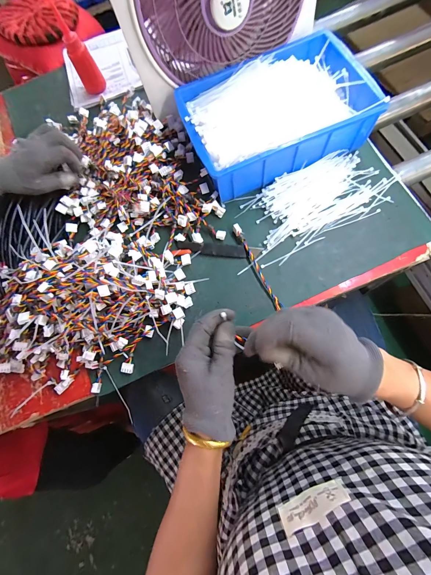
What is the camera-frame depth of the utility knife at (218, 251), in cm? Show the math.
Opposite edges: (175, 244), (261, 252)
Real size across the line of sight ≈ 14.8 cm
Size in pixels = √((261 − 175)² + (252 − 244)²) = 86 px
Focal length ≈ 260 px
Depth = focal length × real size / size in pixels = 260 × 14.8 / 86 = 44.7 cm
